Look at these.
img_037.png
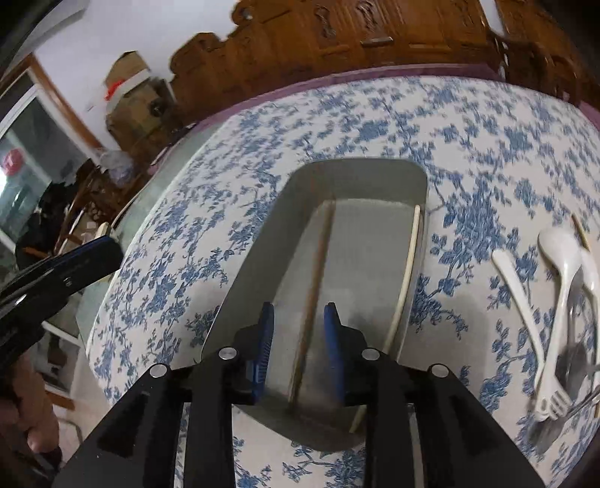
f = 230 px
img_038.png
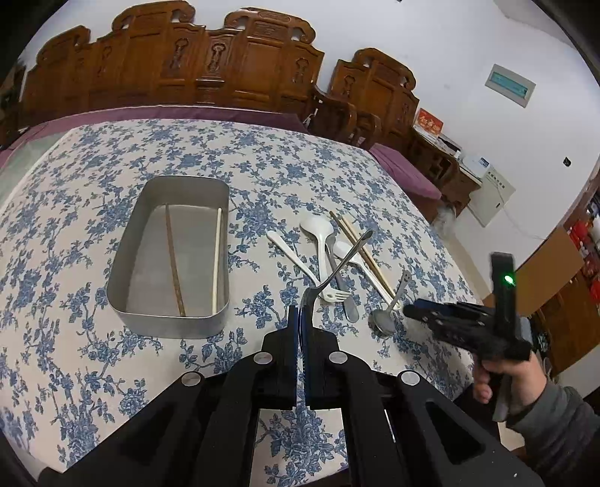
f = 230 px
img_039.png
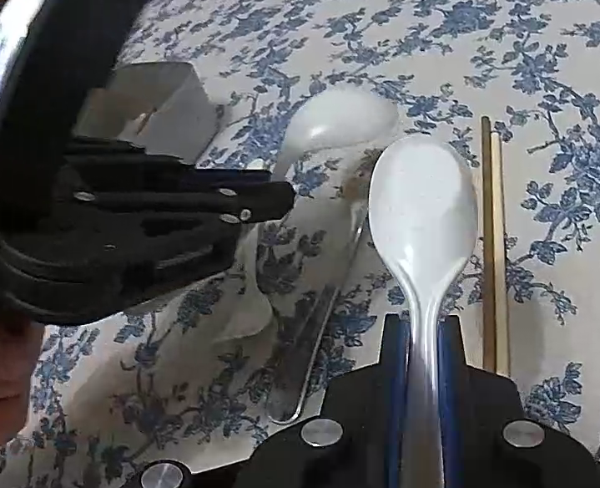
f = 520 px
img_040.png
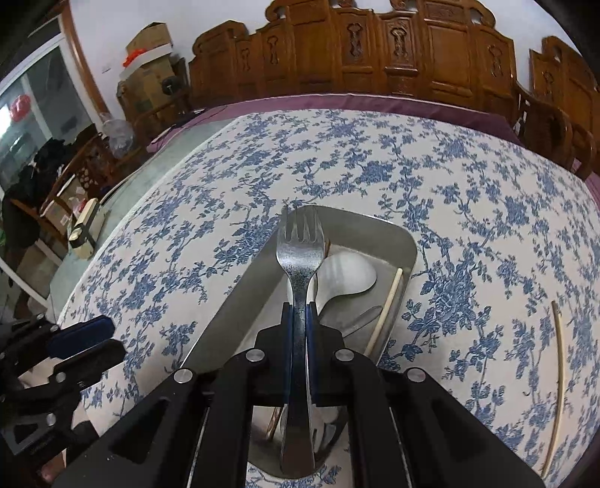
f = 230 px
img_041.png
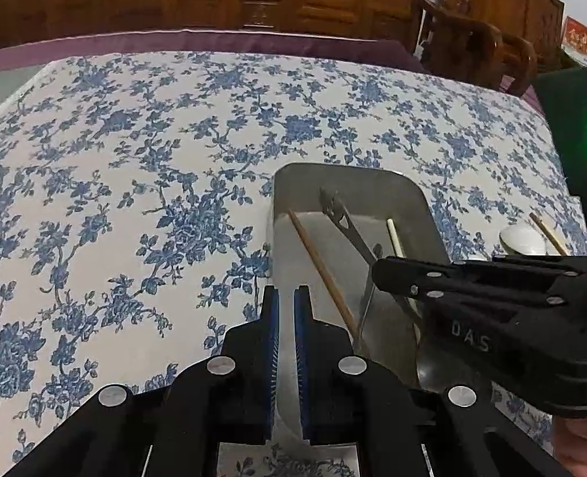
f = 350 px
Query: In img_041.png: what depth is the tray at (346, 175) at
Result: ~28.8 cm
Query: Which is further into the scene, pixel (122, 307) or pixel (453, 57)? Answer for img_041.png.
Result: pixel (453, 57)
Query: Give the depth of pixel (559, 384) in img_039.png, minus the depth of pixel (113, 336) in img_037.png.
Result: -9.3 cm
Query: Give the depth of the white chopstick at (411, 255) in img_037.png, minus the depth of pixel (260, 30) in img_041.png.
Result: -91.2 cm
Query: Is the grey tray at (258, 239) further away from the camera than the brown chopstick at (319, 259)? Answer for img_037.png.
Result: no
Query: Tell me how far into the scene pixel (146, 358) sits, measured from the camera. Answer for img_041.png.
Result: ~20.7 cm
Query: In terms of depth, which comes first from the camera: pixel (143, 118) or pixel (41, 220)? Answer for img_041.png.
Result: pixel (41, 220)
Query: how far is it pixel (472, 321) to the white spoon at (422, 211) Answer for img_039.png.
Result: ~10.8 cm
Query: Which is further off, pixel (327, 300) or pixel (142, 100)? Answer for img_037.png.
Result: pixel (142, 100)
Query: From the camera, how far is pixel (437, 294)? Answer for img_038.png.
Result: ~38.1 cm
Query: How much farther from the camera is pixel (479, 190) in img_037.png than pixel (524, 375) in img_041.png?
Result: 8.9 cm
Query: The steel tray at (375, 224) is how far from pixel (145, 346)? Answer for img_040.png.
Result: ~29.0 cm
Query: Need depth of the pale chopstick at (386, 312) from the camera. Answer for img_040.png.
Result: ~18.9 cm
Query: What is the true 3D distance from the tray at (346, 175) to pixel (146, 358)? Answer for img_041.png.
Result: ~20.9 cm
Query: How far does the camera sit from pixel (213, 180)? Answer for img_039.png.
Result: ~22.2 cm
